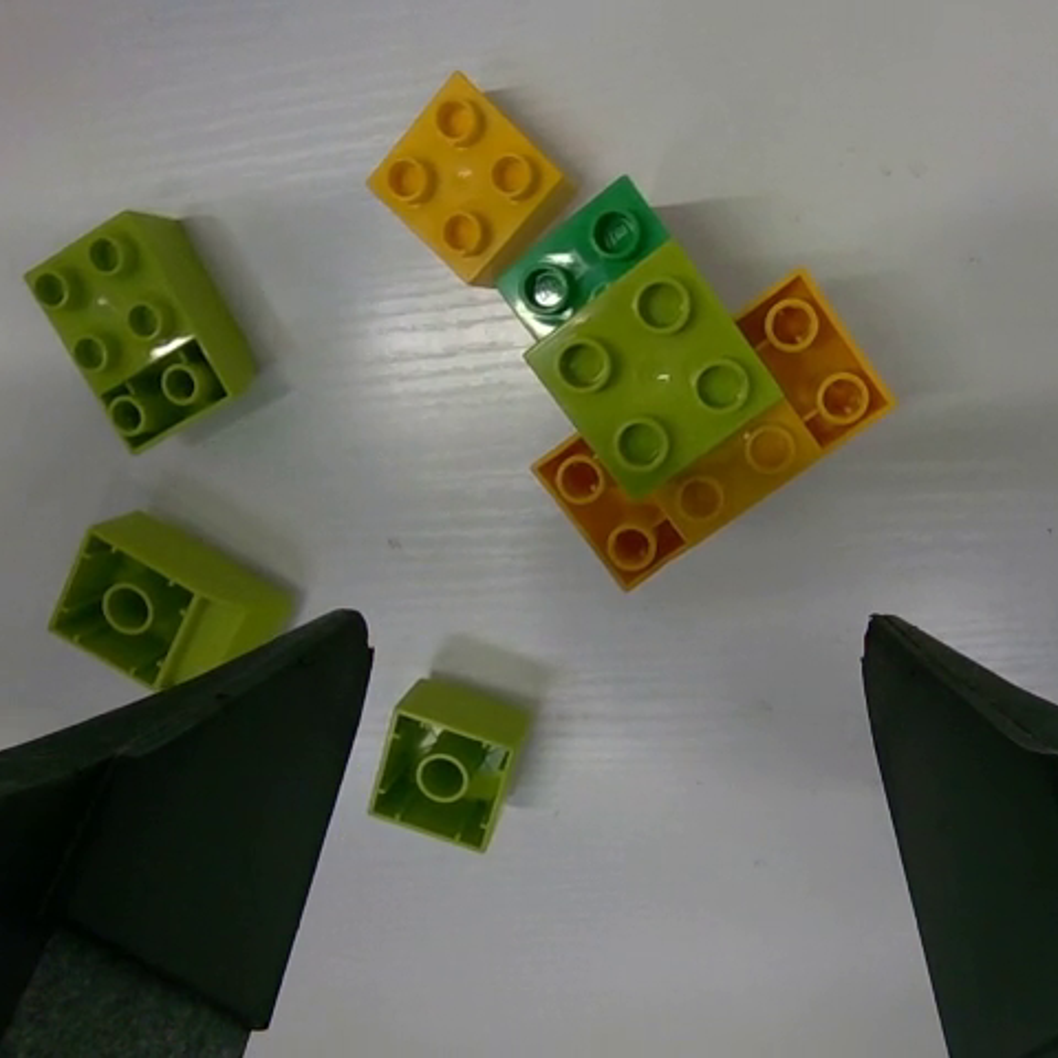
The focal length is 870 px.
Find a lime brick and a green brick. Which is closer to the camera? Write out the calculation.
Lime brick: at (653, 373), depth ≈ 14.2 cm
Green brick: at (133, 307), depth ≈ 19.4 cm
Depths: 14.2 < 19.4
Closer to the camera: lime brick
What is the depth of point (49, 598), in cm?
23.6
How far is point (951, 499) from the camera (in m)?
0.21
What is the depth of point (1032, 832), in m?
0.08
